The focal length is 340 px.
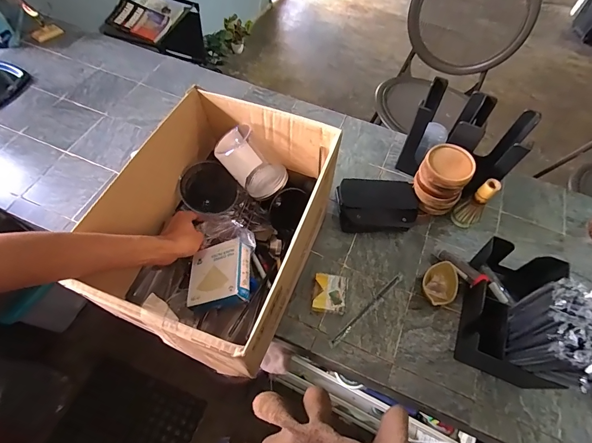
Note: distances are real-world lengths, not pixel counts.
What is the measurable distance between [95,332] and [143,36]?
141.1 centimetres

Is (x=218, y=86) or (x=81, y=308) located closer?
(x=218, y=86)

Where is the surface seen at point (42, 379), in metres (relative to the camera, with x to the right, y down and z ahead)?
(-0.872, 0.543, 1.172)

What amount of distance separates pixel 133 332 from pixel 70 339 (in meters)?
0.25

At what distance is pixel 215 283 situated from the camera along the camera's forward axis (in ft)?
1.96

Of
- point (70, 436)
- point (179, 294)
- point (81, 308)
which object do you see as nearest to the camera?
point (179, 294)

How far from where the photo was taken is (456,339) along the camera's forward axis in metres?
0.66

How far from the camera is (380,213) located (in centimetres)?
75.9

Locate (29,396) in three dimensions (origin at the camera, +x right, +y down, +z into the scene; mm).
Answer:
(-910, 599, 1165)

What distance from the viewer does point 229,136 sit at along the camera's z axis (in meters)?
0.66

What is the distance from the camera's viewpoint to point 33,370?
1.11 metres

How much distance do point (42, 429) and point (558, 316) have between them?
68.03 inches

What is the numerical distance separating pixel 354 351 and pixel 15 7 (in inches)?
61.00

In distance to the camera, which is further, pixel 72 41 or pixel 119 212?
pixel 72 41

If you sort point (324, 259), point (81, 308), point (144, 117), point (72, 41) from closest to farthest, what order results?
point (324, 259), point (144, 117), point (72, 41), point (81, 308)

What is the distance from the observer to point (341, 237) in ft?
2.55

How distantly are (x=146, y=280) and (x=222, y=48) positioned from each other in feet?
7.54

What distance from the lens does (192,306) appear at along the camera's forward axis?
602 mm

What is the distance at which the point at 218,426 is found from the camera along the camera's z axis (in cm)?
140.3

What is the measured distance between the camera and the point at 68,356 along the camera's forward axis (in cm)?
147.5

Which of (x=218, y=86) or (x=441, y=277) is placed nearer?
(x=441, y=277)

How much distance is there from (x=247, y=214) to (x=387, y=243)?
323 millimetres

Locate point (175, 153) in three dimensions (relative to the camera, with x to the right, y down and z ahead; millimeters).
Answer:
(-224, -126, 631)
